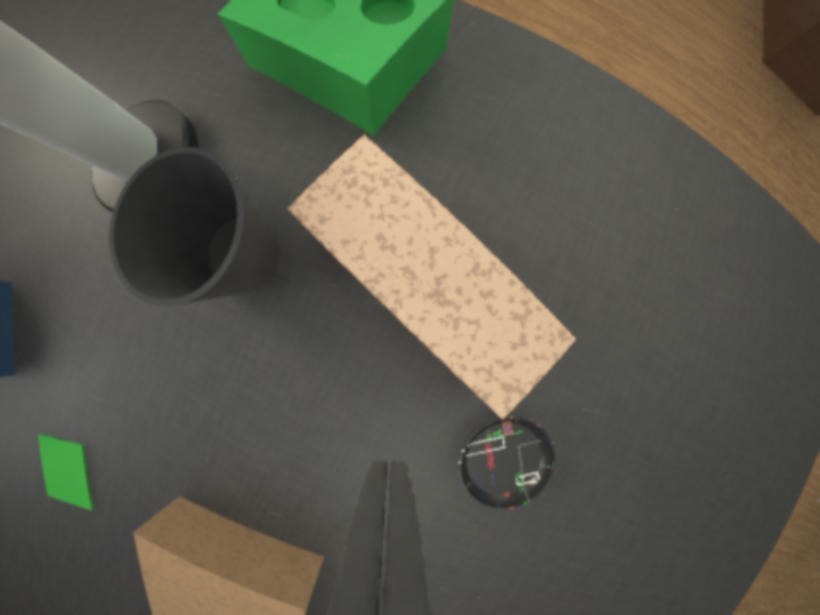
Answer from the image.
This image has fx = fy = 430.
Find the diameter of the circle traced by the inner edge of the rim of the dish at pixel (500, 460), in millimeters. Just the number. 62
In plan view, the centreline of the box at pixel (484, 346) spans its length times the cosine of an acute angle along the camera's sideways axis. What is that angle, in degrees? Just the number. 44
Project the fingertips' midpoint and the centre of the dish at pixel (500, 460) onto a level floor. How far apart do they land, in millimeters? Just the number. 90
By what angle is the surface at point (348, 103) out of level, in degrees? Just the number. 90
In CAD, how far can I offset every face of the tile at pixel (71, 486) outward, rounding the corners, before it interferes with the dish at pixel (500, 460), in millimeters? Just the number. 292
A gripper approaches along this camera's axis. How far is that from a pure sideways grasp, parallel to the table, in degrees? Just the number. 88
